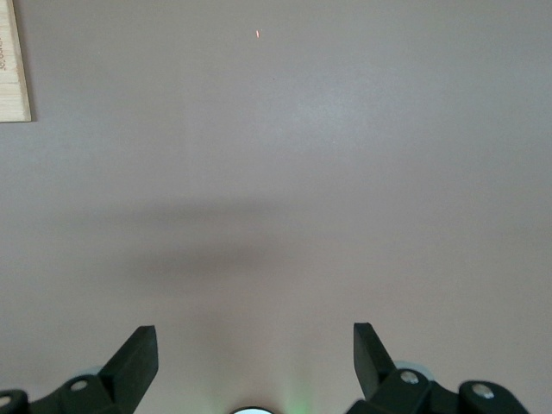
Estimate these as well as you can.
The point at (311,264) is 0.0 cm above the tabletop.
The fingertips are 46.8 cm off the tabletop.
